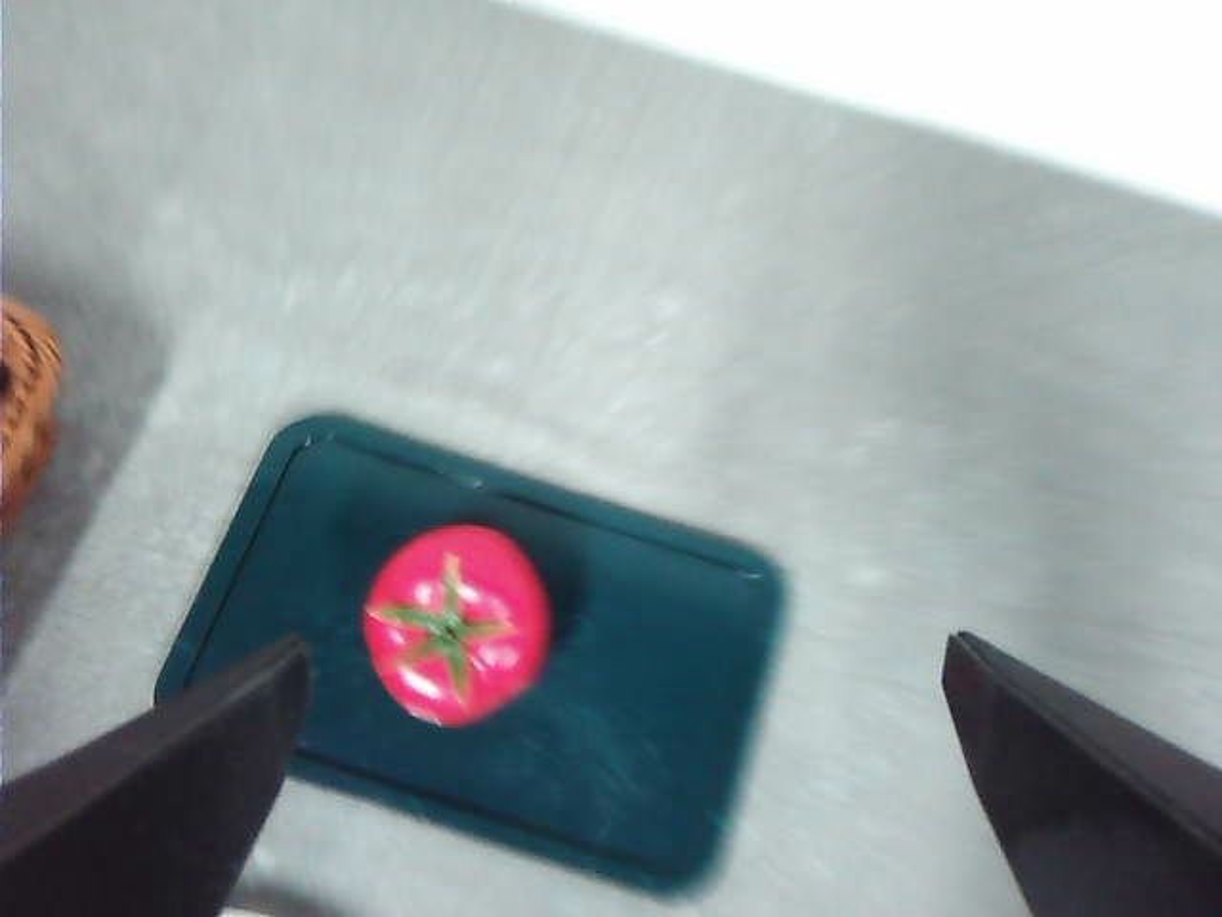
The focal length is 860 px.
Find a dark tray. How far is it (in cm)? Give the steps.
Position in the image: (604, 772)
Endpoints: (215, 562), (747, 734)
Size in the image = √((747 - 215)² + (734 - 562)²) = 559 px
Real size ≈ 25.7 cm
Distance = focal length · real size / size in the image = 860 · 25.7 / 559 = 39.5 cm
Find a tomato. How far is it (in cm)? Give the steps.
Position in the image: (455, 606)
Endpoints: (377, 669), (539, 577)
Size in the image = √((539 - 377)² + (669 - 577)²) = 186 px
Real size ≈ 7.3 cm
Distance = focal length · real size / size in the image = 860 · 7.3 / 186 = 33.8 cm
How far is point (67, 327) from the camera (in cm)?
42.9
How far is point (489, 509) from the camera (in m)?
0.419
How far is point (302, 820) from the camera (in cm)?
37.7
